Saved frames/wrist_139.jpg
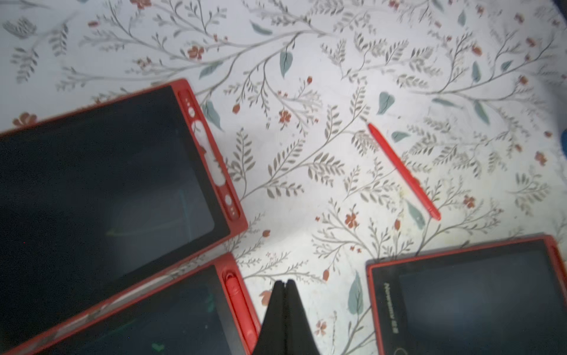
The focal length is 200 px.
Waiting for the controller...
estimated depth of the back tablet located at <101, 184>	155 mm
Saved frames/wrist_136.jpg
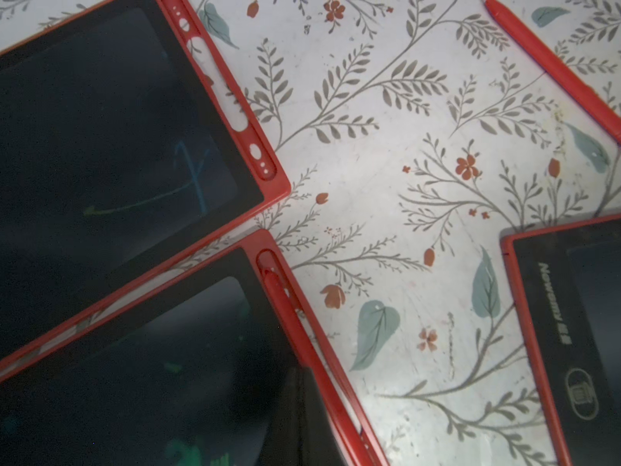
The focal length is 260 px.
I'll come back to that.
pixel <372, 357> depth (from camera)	126 mm
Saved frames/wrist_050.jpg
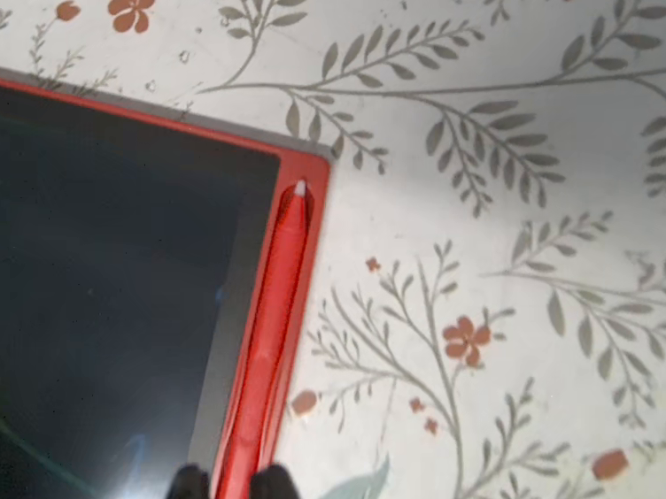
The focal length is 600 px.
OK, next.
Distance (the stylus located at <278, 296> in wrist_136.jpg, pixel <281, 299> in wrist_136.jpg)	2 mm
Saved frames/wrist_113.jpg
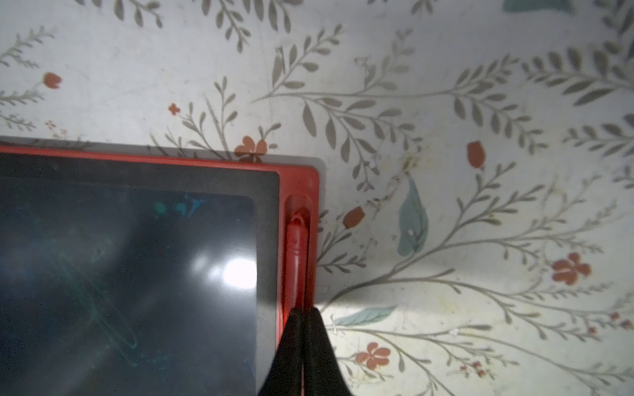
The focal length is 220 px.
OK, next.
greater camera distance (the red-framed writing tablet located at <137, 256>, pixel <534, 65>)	the red-framed writing tablet located at <137, 256>
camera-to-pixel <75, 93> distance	85 mm
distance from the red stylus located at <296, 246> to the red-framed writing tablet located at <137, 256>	71 mm
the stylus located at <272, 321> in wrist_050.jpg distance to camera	184 mm
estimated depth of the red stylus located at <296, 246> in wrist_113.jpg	91 mm
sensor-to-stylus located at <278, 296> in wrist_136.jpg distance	123 mm
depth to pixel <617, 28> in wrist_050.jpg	178 mm
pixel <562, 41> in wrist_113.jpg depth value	73 mm
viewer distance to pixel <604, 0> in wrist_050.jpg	177 mm
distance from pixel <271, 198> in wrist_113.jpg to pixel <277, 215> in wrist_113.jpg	7 mm
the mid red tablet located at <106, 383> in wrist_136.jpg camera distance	113 mm
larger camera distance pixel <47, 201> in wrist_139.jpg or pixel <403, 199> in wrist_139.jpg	pixel <403, 199> in wrist_139.jpg
